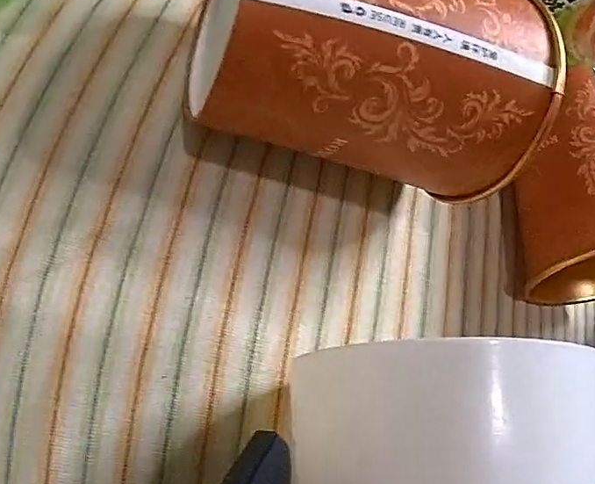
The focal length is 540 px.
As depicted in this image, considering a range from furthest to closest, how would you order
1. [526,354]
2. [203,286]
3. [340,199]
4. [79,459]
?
[340,199]
[203,286]
[79,459]
[526,354]

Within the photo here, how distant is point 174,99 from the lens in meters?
0.142

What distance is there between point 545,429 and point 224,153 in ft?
0.348

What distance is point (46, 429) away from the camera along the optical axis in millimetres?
103

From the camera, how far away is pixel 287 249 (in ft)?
0.489

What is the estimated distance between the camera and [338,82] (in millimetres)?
114

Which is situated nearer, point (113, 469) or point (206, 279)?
point (113, 469)

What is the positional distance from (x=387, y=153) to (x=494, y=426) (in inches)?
2.94

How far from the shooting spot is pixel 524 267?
8.03 inches

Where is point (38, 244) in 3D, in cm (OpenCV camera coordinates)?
(-6.0, -0.1, 11.4)

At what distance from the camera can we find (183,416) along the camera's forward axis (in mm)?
120

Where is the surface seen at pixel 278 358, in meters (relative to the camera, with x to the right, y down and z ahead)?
(-0.005, 0.030, 0.137)

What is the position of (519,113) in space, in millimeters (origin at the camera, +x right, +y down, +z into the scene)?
(54, -34, 125)

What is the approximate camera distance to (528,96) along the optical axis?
123mm

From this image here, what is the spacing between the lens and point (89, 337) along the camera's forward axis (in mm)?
115

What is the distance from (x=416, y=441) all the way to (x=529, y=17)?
11.1 centimetres

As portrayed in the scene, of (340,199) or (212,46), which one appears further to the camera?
(340,199)

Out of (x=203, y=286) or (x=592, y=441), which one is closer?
(x=592, y=441)

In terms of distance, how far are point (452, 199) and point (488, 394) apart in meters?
0.085

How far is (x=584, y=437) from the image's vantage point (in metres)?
0.086

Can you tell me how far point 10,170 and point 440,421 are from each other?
108 millimetres

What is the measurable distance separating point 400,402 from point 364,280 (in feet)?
0.248

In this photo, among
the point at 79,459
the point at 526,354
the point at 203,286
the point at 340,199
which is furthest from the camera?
the point at 340,199
